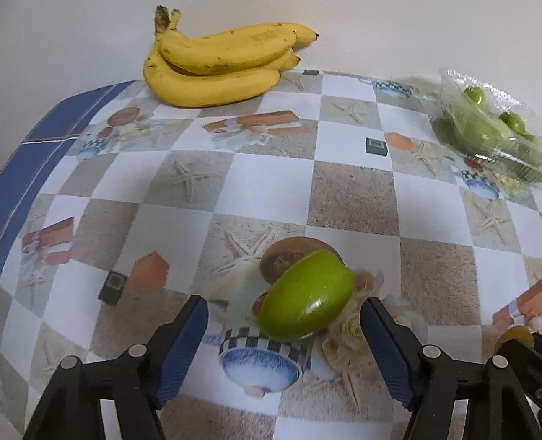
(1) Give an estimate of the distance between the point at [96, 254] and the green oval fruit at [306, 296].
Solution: 16.5 centimetres
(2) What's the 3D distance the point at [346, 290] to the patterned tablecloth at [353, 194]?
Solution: 8.8 centimetres
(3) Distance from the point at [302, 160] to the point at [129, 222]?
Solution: 14.9 centimetres
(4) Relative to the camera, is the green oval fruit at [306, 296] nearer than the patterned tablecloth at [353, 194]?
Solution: yes
